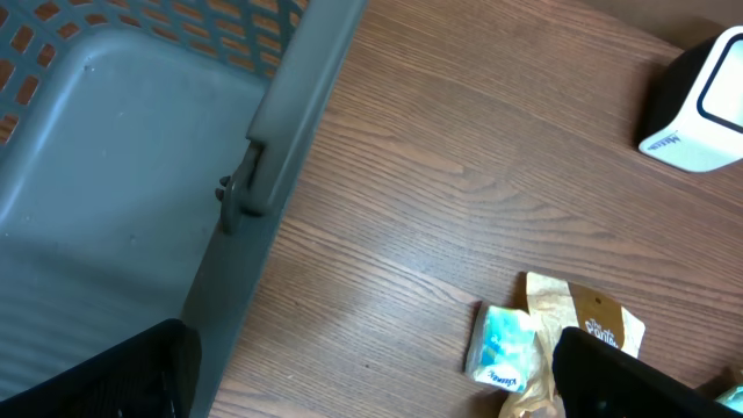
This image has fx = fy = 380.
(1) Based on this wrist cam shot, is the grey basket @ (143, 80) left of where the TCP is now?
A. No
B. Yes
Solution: B.
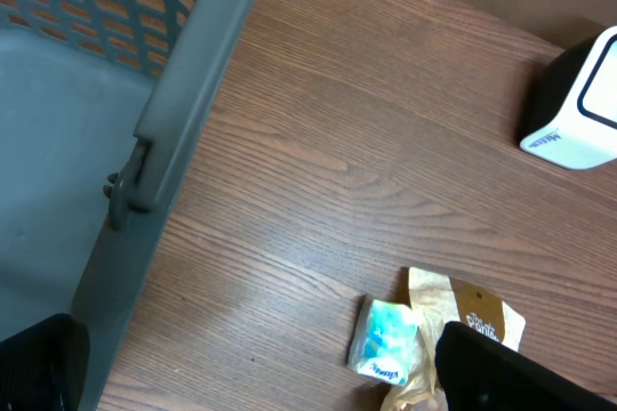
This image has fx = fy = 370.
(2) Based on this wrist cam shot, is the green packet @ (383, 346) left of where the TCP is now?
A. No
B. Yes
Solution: A.
